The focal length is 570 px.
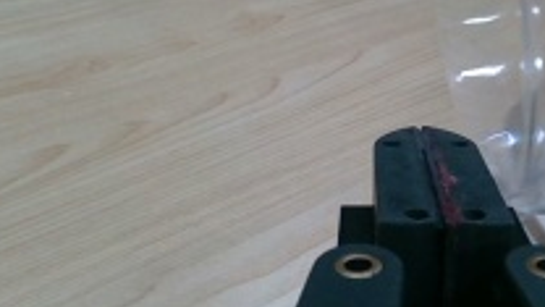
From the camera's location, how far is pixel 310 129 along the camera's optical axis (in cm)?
29.7

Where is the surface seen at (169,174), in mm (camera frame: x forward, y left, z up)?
(268, 45, -9)

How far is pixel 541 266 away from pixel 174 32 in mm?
322

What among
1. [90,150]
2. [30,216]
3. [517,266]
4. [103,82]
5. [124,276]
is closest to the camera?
[517,266]

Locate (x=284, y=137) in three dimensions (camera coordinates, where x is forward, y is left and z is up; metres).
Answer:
(0.291, -0.007, 0.008)

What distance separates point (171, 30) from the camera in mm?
366

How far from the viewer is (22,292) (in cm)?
22.0

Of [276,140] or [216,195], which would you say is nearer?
[216,195]

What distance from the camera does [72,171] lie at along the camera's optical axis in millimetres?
267

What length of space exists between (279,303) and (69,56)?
7.83 inches

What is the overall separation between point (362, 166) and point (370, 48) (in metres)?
0.116

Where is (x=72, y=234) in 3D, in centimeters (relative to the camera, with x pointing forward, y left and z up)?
(24.0, 7.8, -3.2)

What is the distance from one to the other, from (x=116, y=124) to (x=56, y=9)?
126 mm

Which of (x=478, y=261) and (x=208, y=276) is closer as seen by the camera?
(x=478, y=261)

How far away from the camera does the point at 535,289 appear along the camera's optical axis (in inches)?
2.48

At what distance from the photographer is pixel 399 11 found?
40.6cm

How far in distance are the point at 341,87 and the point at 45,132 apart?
0.154 metres

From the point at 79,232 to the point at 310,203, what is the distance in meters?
0.094

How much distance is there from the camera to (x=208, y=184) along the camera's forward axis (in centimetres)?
26.4

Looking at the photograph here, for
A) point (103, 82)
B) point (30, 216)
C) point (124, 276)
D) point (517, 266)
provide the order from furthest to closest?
1. point (103, 82)
2. point (30, 216)
3. point (124, 276)
4. point (517, 266)

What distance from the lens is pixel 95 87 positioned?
1.035 feet

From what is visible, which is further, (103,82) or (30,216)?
(103,82)

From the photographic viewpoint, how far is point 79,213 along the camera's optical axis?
249 mm
